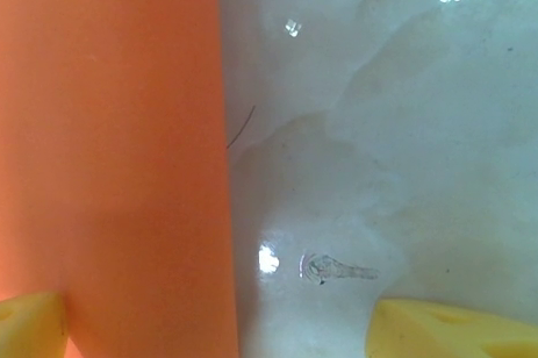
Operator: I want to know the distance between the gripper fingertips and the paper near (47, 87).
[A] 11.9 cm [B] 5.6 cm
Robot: B
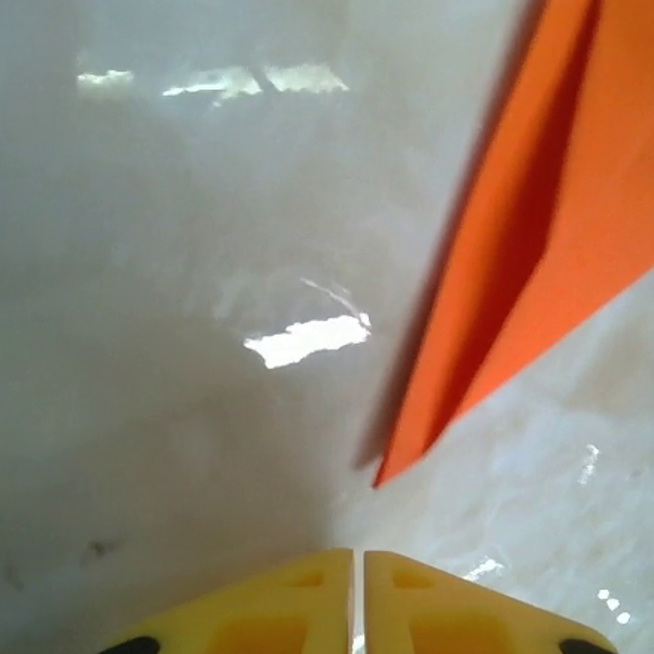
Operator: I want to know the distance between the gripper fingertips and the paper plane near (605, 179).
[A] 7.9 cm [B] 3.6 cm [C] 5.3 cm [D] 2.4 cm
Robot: A
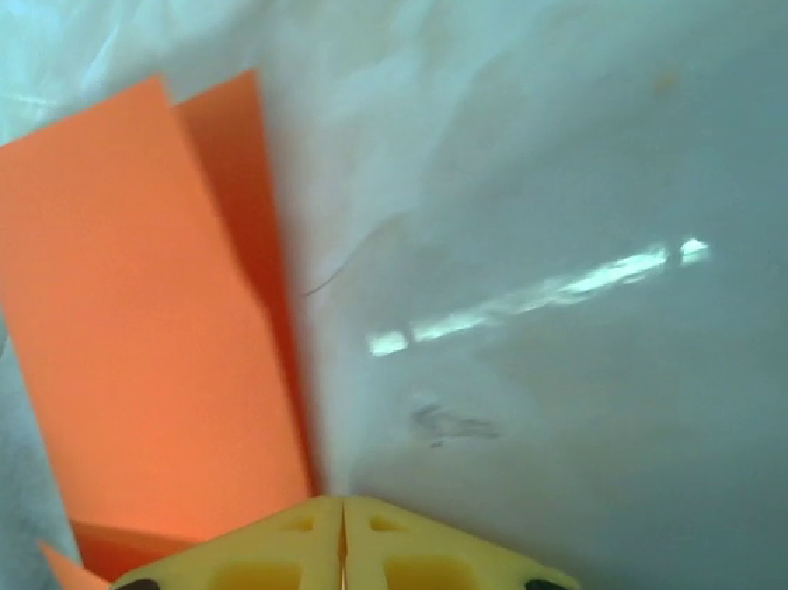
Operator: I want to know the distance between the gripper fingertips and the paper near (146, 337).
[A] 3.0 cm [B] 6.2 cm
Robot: B
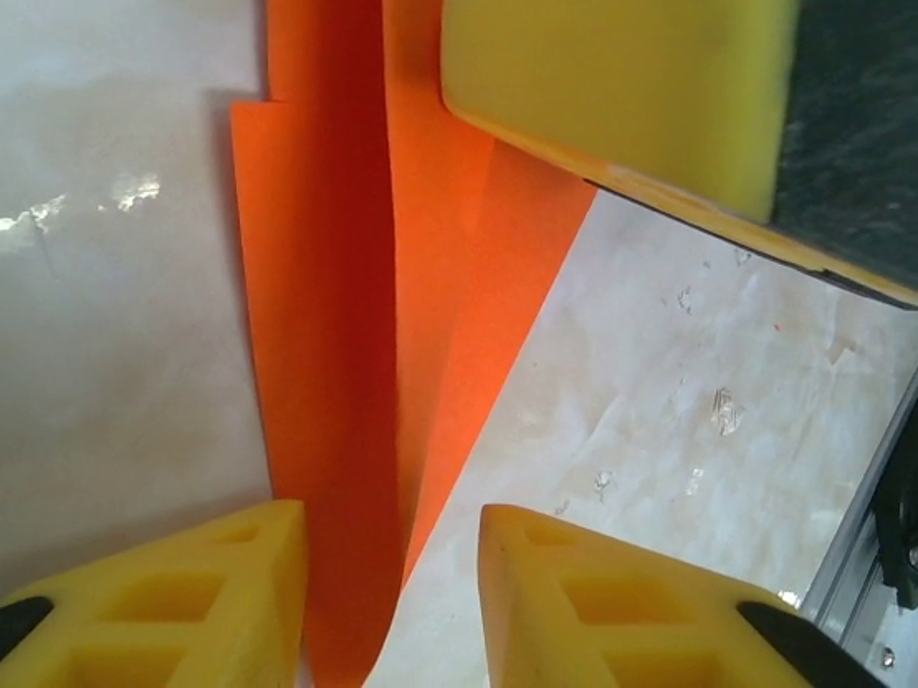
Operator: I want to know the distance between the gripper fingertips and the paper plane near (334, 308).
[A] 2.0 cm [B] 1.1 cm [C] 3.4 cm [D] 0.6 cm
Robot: C
